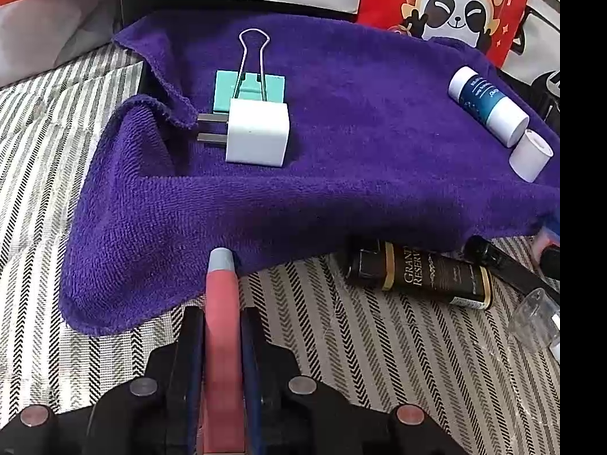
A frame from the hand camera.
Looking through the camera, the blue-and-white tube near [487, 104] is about 25 centimetres away.
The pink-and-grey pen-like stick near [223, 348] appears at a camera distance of 10 centimetres.
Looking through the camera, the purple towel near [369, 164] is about 19 centimetres away.
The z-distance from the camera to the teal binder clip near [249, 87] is 19 centimetres.
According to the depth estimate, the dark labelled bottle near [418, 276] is 14 centimetres from the camera.
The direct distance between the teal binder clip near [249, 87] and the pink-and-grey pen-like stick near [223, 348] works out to 15 centimetres.
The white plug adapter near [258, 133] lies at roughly 15 centimetres from the camera.
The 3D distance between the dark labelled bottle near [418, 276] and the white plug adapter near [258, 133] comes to 9 centimetres.
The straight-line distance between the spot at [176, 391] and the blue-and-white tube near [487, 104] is 30 centimetres.
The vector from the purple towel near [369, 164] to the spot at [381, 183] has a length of 6 centimetres.
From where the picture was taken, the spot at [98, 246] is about 11 centimetres away.
